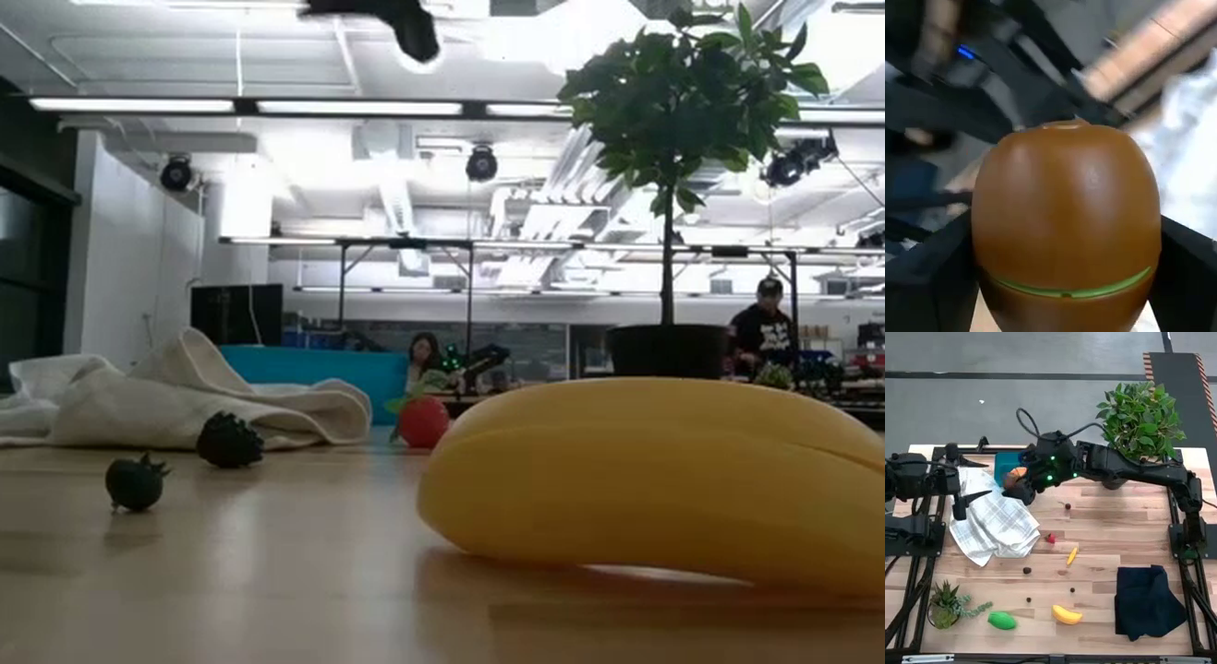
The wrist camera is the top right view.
Prompt: Work out how far the gripper fingertips are from the brown kiwi at (1066,221).
Response: Approximately 47 mm.

